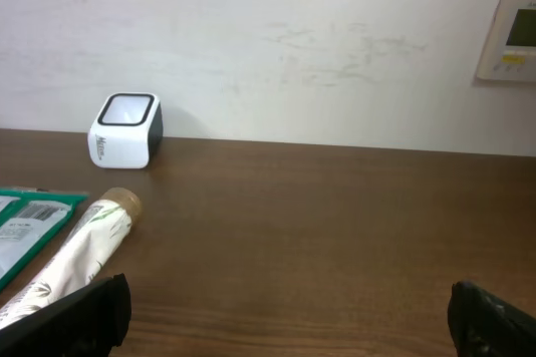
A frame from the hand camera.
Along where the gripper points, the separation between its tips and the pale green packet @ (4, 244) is 19.7 centimetres.
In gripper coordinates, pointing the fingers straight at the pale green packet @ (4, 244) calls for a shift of 28.3 centimetres to the left and 12.5 centimetres down.
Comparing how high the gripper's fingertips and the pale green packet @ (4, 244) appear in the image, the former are lower.
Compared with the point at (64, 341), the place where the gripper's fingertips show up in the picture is higher.
